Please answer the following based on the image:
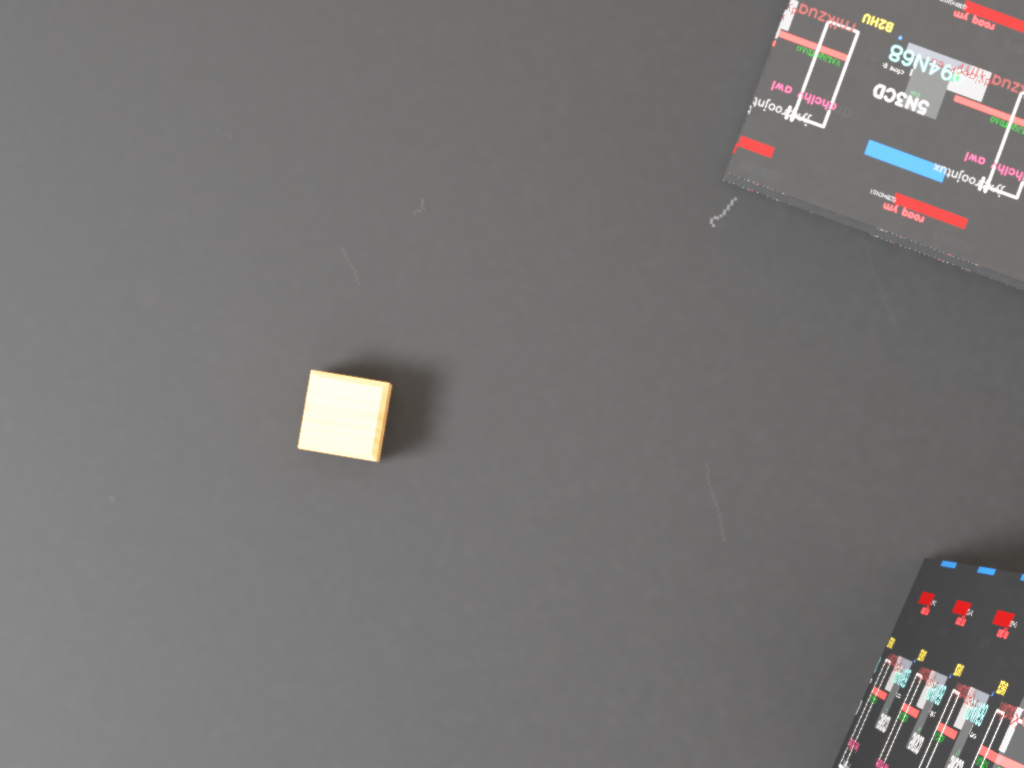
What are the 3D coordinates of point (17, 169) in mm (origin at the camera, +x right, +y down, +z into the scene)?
(-130, -56, 803)

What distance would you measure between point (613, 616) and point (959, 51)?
17.1 centimetres

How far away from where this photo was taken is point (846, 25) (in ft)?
2.579

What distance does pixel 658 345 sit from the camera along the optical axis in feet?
2.630

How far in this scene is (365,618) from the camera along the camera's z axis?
79.9cm

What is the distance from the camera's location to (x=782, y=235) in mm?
803

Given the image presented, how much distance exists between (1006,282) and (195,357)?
0.213m

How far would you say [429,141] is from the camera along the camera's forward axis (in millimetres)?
804

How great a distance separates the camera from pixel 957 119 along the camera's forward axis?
2.577 ft

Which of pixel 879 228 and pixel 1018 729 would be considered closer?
pixel 1018 729

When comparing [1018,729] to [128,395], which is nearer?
[1018,729]

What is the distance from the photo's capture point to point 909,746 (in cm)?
69.1

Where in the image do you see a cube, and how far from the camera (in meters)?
(345, 415), 0.781 meters

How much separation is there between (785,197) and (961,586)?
13.2 centimetres

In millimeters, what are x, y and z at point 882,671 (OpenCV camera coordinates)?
(95, 73, 784)

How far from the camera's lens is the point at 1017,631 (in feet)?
2.043

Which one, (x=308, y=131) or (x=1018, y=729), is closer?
(x=1018, y=729)

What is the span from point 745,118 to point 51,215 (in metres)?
0.183
